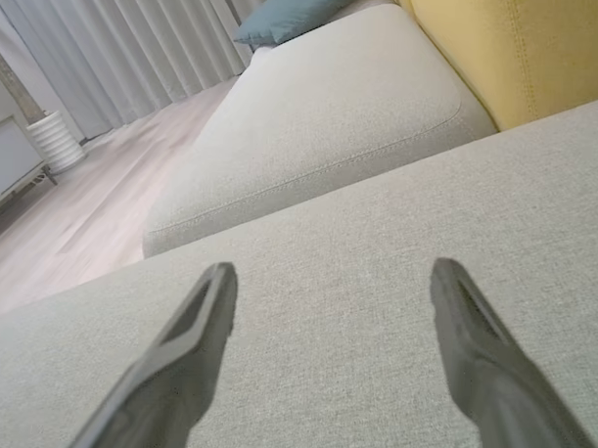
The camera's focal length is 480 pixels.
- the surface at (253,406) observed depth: 27.7 cm.
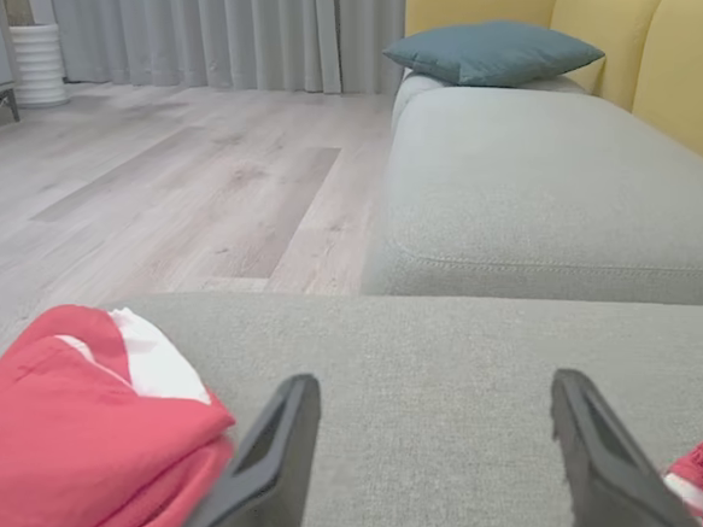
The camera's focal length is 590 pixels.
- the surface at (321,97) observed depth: 361.0 cm.
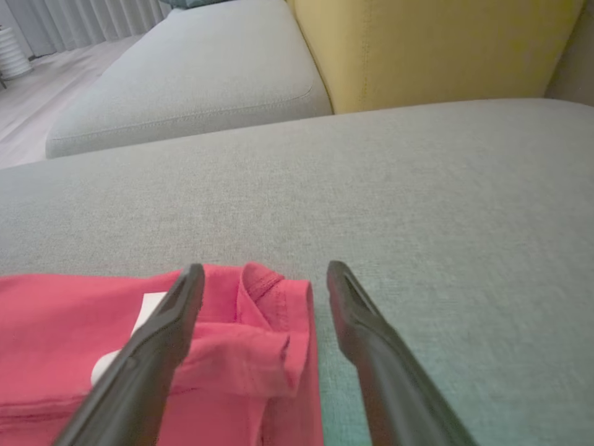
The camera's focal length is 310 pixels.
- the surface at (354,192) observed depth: 24.7 cm.
